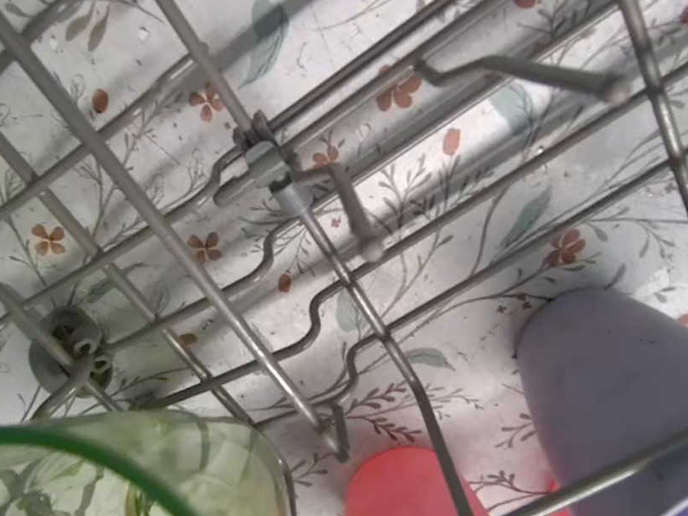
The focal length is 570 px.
What distance separates the surface at (406, 130) from the camera? No need to be exact. Answer: 0.22 m.
Estimate how far the surface at (308, 20) lies from the surface at (369, 502) in the physical scene. No need to be exact. Answer: 0.19 m.
From the camera's viewpoint, is the surface at (123, 83) closer in than the surface at (369, 502)? True or false? Answer: True.
So how far away from us is the surface at (305, 255) in this picture? No need to be exact. Answer: 0.23 m.
